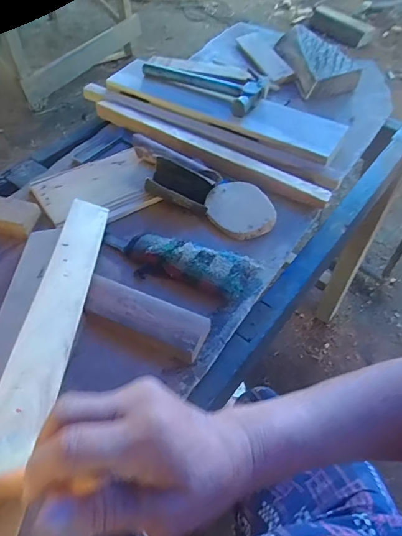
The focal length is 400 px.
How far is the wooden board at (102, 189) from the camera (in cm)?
60.0
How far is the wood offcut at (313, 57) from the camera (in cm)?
85.2
